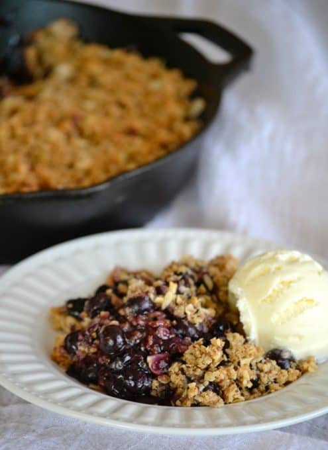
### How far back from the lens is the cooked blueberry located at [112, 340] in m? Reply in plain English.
About 0.454 metres from the camera.

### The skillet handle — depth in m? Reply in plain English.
Looks like 0.692 metres.

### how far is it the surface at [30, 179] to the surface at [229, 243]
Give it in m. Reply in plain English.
Straight line: 0.114 metres.

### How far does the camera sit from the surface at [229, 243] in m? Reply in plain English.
About 0.555 metres from the camera.

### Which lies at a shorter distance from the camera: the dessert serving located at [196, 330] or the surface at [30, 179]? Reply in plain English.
The dessert serving located at [196, 330] is in front.

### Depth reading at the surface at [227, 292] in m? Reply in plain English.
The camera is 0.493 metres from the surface at [227, 292].

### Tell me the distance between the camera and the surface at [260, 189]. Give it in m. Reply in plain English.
The depth is 0.652 metres.

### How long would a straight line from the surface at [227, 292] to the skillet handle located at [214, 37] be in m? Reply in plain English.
That's roughly 0.251 metres.

